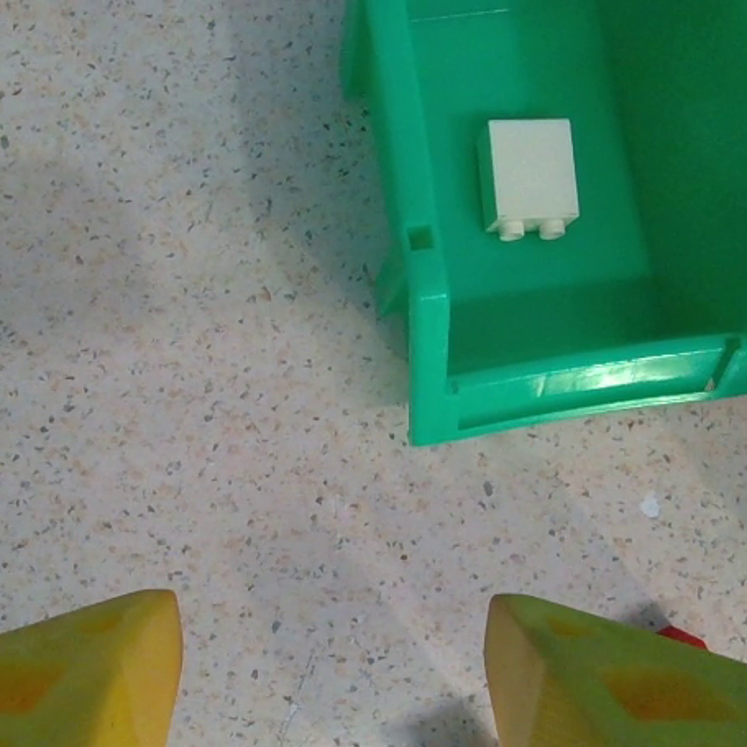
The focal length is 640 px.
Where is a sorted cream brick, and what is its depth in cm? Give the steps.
Location: (529, 178)
Edges: (525, 119), (530, 230)
Size in the image = √((530 - 525)² + (230 - 119)²) = 111 px
Physical size ≈ 4.1 cm
Distance = focal length × physical size / size in the image = 640 × 4.1 / 111 = 23.6 cm
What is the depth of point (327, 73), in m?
0.257
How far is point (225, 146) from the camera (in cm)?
25.3
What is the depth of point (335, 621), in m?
0.237
